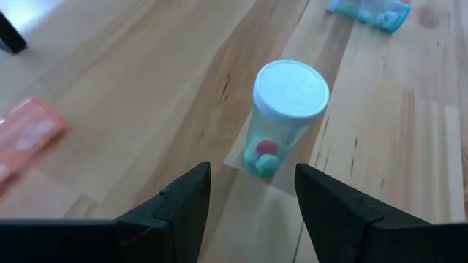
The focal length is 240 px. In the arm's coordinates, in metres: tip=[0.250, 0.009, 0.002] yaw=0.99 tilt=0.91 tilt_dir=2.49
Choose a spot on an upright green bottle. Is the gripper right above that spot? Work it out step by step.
Upright green bottle: at (281, 120)
Going straight down, the gripper lands at: (251, 189)
Offset right in the picture ≈ 0.002 m
Offset up in the picture ≈ 0.004 m
Picture right, in the arm's axes = (cos(yaw), sin(yaw)) = (cos(0.99), sin(0.99)) = (0.549, 0.836)
Picture up, in the arm's axes = (-sin(yaw), cos(yaw)) = (-0.836, 0.549)
Move = offset right × picture right + offset up × picture up = 0.002 × (0.549, 0.836) + 0.004 × (-0.836, 0.549) = (-0.002, 0.004) m
Target = tip + move = (0.250, 0.009) + (-0.002, 0.004) = (0.248, 0.013) m
Length of the move = √((-0.002)² + 0.004²) = 0.004 m
Lined up (within 0.02 m)? 0.004 < 0.02, so yes
